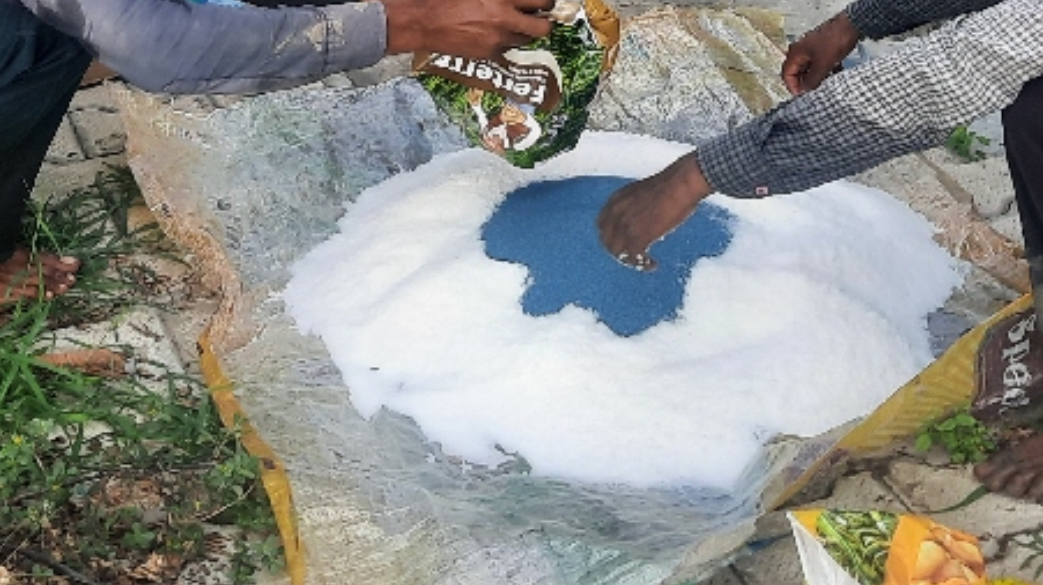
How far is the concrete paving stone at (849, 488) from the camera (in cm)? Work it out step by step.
Endpoints: (803, 500), (907, 504)
Actual size ≈ 13.9 cm
Apparent size = √((907 - 803)² + (504 - 500)²) = 104 px
Focal length ≈ 1810 px
Distance = focal length × actual size / apparent size = 1810 × 13.9 / 104 = 241.9 cm
